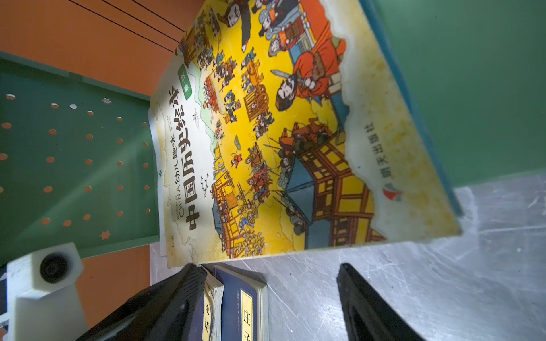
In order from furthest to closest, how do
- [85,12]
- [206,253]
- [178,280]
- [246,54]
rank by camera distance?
[85,12]
[206,253]
[246,54]
[178,280]

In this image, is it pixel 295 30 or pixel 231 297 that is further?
pixel 231 297

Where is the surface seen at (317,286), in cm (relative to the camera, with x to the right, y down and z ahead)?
(6.2, 13.9, 23.8)

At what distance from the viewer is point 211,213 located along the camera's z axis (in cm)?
16.6

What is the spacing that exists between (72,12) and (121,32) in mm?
73

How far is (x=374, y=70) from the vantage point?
8.7 centimetres

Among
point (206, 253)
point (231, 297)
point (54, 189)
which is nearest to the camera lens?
point (206, 253)

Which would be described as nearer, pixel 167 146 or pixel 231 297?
pixel 167 146

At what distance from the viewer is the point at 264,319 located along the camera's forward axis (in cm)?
28.2

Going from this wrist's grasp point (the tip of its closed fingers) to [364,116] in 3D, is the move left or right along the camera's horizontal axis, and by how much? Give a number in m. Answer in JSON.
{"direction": "right", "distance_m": 0.045}

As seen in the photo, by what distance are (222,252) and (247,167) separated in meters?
0.067

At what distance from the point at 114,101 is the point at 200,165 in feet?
0.672

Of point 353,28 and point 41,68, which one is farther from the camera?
point 41,68

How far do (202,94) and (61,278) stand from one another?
0.607ft

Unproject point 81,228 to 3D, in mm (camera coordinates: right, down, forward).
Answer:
(-212, 66, 218)

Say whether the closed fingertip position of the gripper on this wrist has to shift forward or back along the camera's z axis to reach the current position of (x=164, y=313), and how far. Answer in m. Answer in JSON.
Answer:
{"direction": "back", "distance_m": 0.028}

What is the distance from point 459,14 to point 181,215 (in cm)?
23.0

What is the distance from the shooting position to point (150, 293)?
182 millimetres

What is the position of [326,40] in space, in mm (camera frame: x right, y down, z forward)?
(31, -62, 100)

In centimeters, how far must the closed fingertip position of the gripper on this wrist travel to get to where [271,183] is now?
5.0

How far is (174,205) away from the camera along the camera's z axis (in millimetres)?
211

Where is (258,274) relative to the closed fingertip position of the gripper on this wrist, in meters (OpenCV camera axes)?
(-0.016, 0.111, 0.211)

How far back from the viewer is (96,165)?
0.800 feet

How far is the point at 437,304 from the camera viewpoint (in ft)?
0.544

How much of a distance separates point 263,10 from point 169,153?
0.167 metres

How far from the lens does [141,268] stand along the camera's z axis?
24.47 inches

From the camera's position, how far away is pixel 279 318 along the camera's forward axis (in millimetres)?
274
